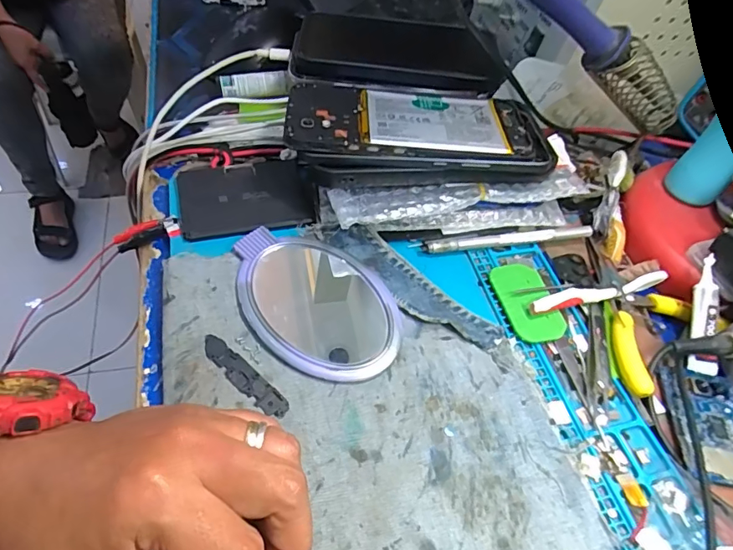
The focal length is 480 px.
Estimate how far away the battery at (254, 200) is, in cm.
33.8
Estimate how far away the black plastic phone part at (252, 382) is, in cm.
26.1
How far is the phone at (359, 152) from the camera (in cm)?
32.1
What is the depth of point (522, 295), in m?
0.30
